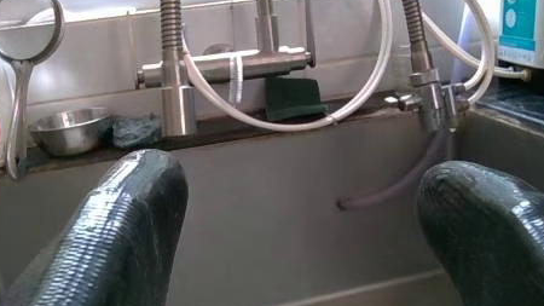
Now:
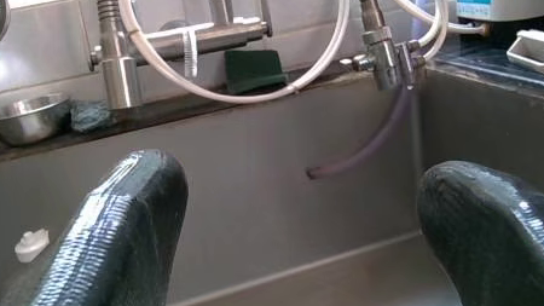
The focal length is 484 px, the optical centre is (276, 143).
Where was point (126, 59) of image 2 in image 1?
[185, 88]
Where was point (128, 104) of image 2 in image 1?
[183, 132]
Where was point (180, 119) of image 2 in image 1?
[219, 142]
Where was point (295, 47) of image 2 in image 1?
[334, 78]
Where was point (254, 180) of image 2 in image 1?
[285, 207]
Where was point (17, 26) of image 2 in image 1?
[69, 39]
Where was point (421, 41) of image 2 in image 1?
[466, 85]
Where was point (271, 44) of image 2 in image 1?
[311, 73]
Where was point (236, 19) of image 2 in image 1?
[281, 48]
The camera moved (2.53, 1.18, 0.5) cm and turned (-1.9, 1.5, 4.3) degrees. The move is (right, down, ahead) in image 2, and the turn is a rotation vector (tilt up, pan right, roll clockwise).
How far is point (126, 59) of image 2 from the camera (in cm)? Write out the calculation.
Match in image 1: (185, 88)
Lens distortion: small
Without the rotation = (185, 88) rotated by (1.9, -1.5, -4.3) degrees = (167, 79)
Parallax in x = 167 - 126 = 41 px
Pixels from centre = 167 - 276 = -109 px
Depth = (focal length * move right - pixels from centre * move ahead) / parallax = (484 * 2.53 - (-109) * 0.5) / 41 = (1224.52 - (-54.5)) / 41 = 1279.02 / 41 = 31.2 cm
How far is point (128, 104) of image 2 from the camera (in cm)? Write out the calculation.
Match in image 1: (183, 132)
Lens distortion: small
Without the rotation = (183, 132) rotated by (1.9, -1.5, -4.3) degrees = (169, 123)
Parallax in x = 169 - 128 = 41 px
Pixels from centre = 169 - 276 = -107 px
Depth = (focal length * move right - pixels from centre * move ahead) / parallax = (484 * 2.53 - (-107) * 0.5) / 41 = (1224.52 - (-53.5)) / 41 = 1278.02 / 41 = 31.2 cm
